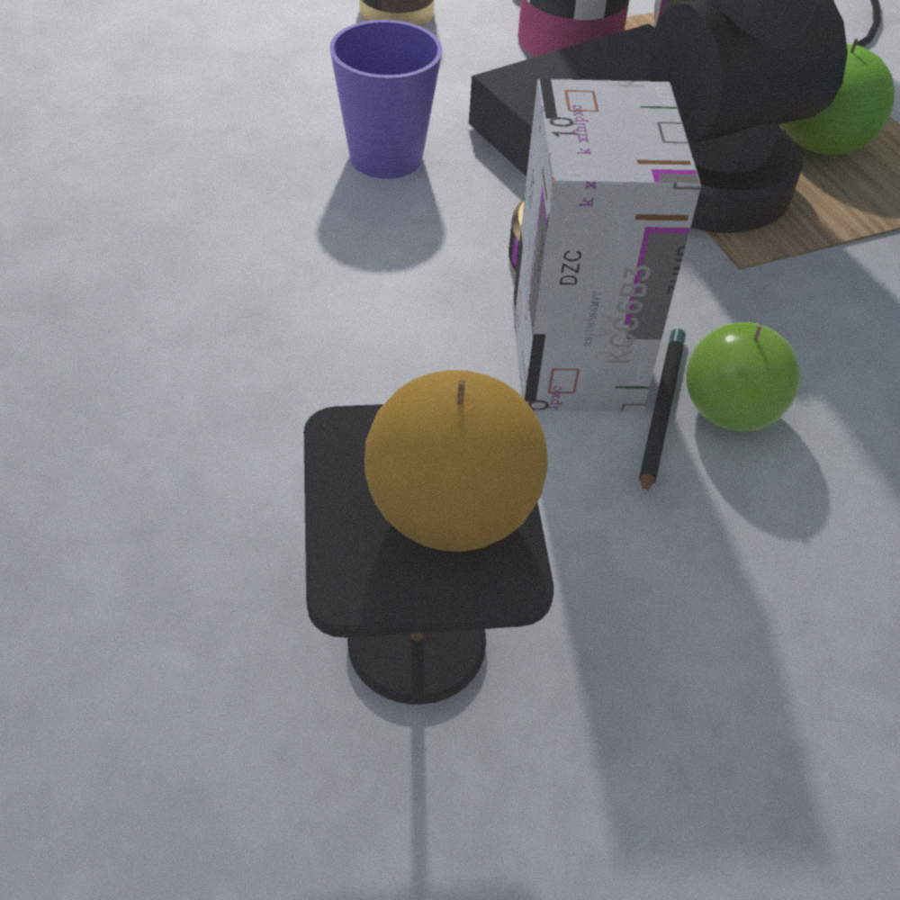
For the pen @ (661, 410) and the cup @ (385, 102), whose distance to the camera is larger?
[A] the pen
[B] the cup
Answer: B
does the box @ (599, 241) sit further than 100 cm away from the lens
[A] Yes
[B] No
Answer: B
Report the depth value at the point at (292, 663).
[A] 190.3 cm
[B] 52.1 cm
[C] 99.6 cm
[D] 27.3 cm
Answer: B
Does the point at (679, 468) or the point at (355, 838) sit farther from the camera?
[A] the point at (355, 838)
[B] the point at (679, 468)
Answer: B
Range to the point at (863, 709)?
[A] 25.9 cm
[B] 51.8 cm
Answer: B
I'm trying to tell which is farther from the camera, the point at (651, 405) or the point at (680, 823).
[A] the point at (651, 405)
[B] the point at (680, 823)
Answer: A
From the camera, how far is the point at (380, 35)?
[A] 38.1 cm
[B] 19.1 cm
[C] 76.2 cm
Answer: C
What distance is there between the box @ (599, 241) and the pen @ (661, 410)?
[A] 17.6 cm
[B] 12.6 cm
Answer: B
